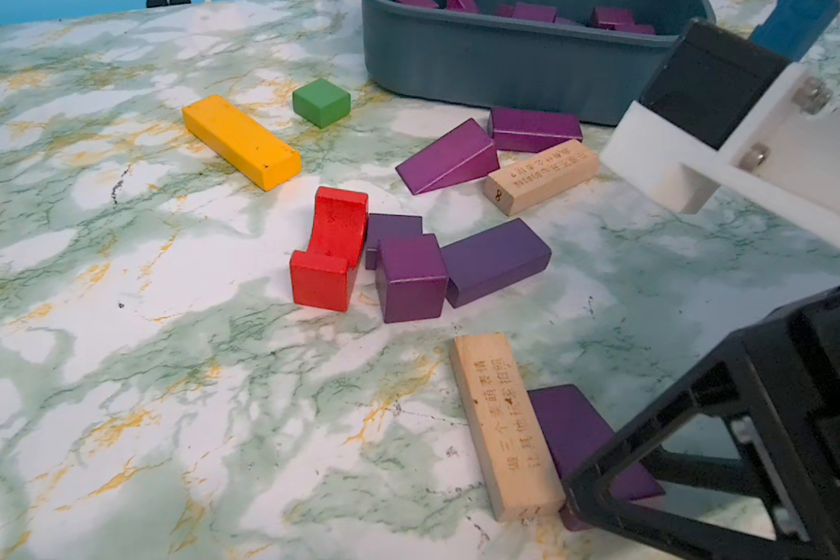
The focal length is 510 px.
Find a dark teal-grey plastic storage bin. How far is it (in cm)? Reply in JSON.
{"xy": [443, 55], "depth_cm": 35.3}
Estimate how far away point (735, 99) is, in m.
0.141
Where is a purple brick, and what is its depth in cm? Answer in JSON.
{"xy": [494, 258], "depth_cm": 27.1}
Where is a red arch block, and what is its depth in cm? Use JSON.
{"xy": [322, 268], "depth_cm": 24.3}
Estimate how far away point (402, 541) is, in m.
0.197
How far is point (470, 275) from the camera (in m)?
0.263
